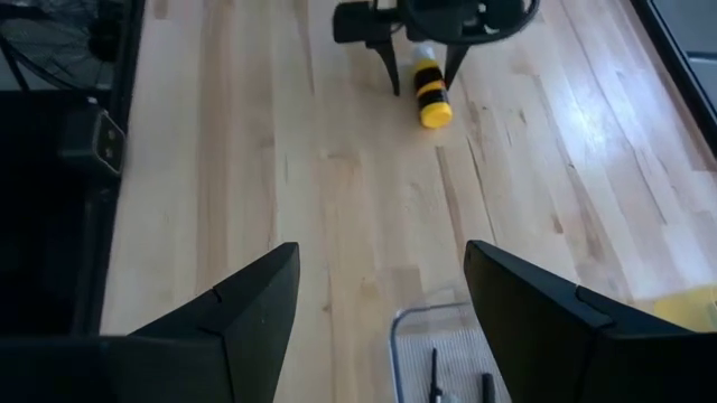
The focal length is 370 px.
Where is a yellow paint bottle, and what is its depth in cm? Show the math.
Position in the image: (431, 93)
Endpoints: (416, 88), (443, 83)
Size in pixels = sqrt((443 - 416)^2 + (88 - 83)^2) = 27 px
Actual size ≈ 3.1 cm
Depth = focal length * actual size / size in pixels = 370 * 3.1 / 27 = 42.5 cm
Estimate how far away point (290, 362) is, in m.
0.306
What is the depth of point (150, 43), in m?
0.402
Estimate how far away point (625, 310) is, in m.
0.068
